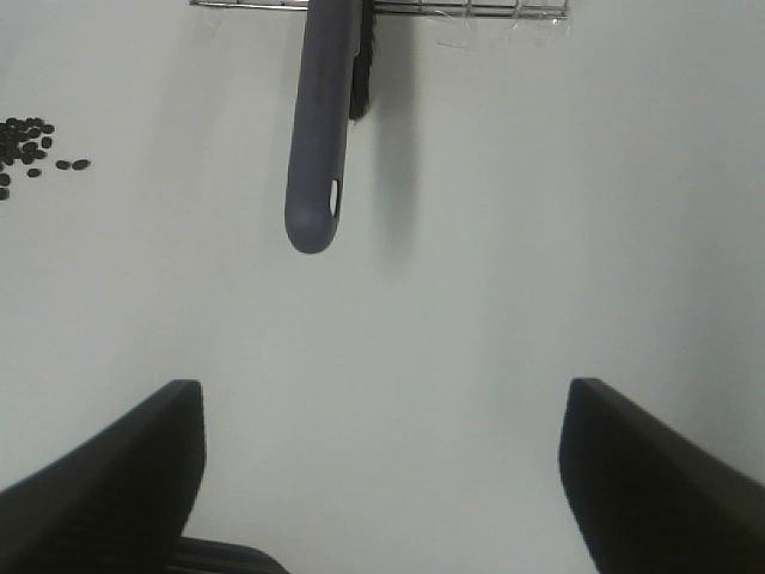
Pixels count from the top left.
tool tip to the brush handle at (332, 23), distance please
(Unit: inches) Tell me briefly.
Distance is 10.9 inches.
